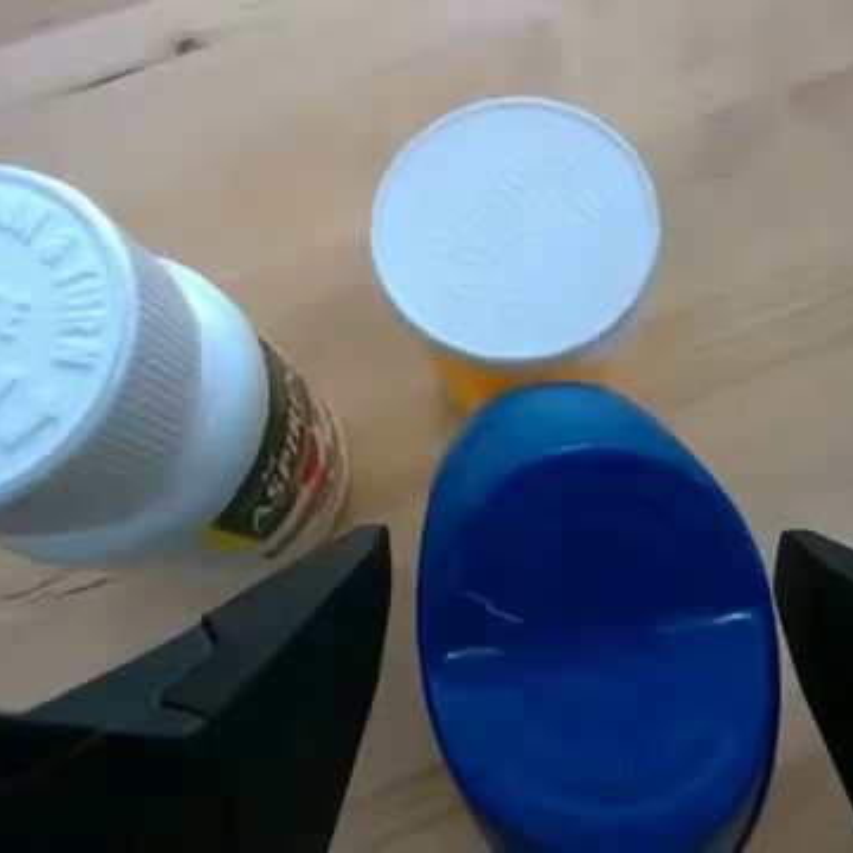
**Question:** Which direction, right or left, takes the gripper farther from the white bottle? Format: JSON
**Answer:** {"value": "right"}

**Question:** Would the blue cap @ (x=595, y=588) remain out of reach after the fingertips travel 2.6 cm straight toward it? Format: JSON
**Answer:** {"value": false}

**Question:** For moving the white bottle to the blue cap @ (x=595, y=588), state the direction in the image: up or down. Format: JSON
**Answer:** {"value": "down"}

